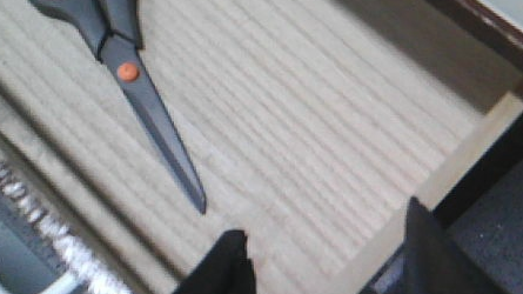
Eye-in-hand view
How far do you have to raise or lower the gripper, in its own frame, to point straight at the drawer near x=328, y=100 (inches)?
1.1 inches down.
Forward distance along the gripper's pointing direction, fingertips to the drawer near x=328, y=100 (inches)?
7.0 inches.
